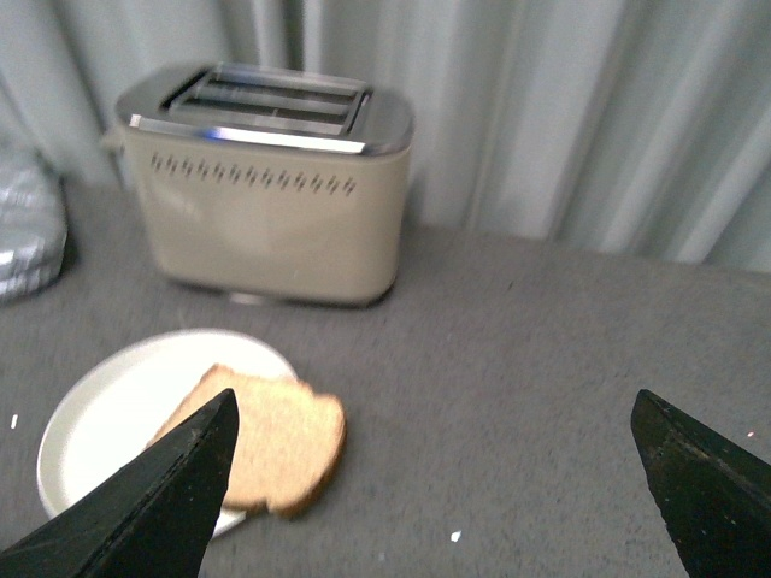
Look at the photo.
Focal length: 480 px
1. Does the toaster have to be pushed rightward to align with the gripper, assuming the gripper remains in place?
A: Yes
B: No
A
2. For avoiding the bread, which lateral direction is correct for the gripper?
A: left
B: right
B
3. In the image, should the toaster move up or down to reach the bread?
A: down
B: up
A
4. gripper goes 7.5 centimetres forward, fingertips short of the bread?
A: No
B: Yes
B
